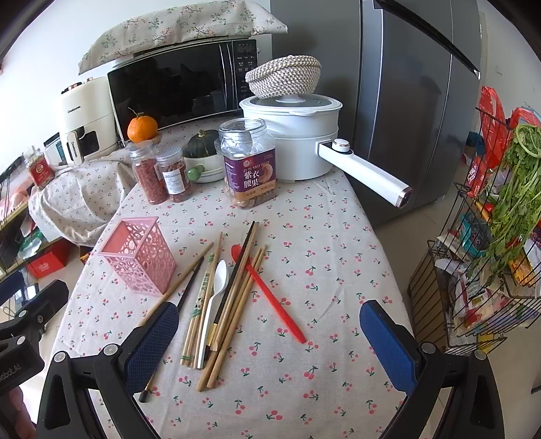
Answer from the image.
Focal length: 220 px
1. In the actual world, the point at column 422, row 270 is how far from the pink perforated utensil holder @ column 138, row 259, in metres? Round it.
Straight line: 0.65 metres.
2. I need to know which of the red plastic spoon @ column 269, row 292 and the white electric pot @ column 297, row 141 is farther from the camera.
The white electric pot is the farther one.
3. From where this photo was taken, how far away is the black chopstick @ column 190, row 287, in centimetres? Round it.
Somewhere near 30 centimetres.
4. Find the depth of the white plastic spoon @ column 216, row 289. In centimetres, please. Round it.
Its depth is about 29 centimetres.
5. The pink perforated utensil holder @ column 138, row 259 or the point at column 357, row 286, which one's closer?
The pink perforated utensil holder @ column 138, row 259, by the look of it.
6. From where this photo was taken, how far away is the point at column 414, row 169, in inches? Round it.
Close to 26 inches.
